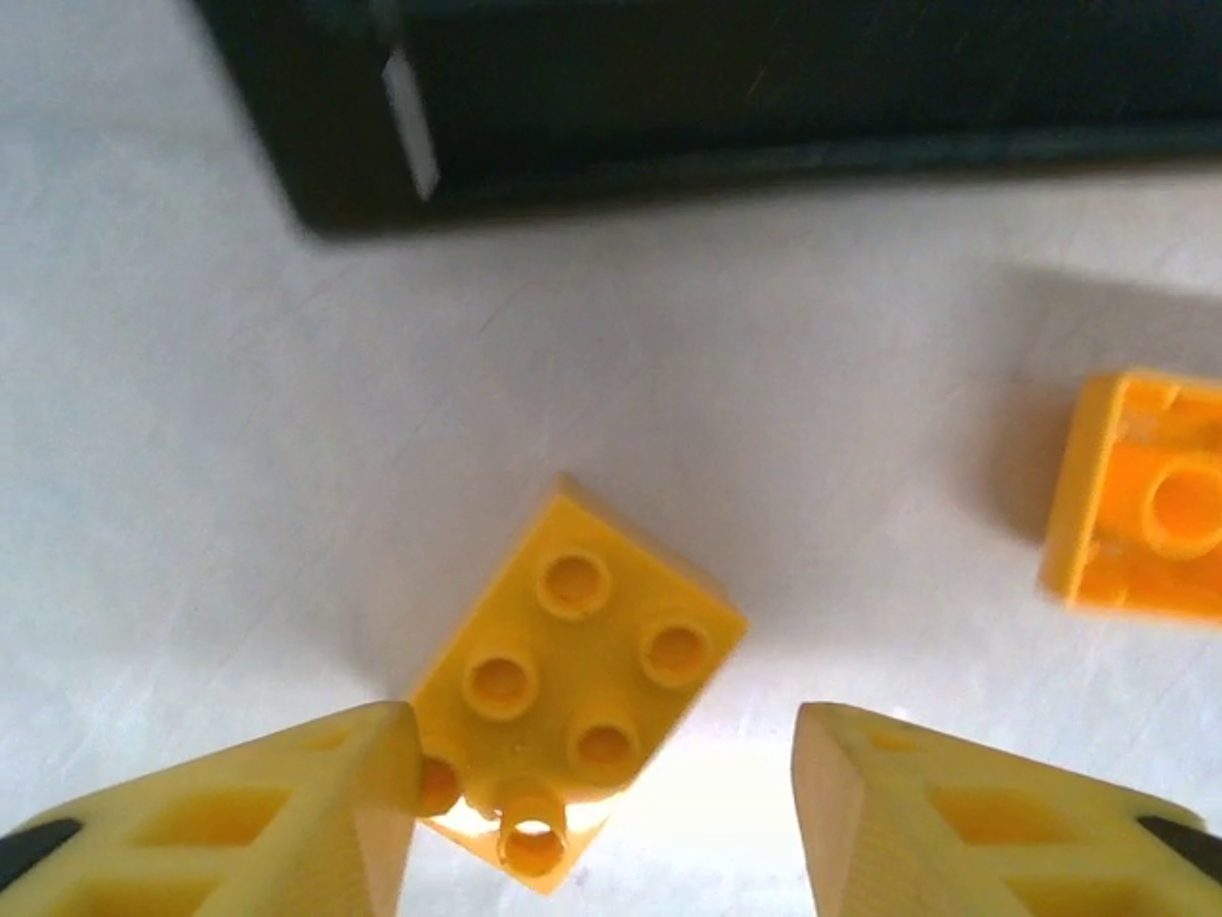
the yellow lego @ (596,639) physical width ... 3.0 cm.
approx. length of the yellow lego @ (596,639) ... 4.8 cm.
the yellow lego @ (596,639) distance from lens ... 9.8 cm.
